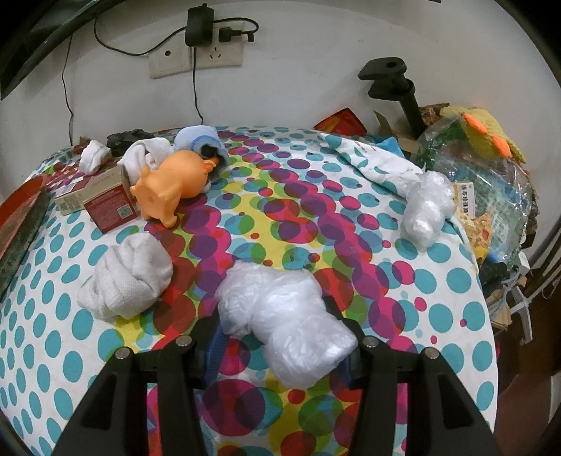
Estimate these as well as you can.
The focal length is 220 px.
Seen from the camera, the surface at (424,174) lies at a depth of 15.9 centimeters.
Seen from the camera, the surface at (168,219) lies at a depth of 16.2 centimeters.
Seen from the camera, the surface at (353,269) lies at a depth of 15.0 centimeters.
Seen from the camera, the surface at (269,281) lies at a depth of 9.7 centimeters.
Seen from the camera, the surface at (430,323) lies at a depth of 11.8 centimeters.
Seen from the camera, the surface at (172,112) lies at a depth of 31.3 centimeters.
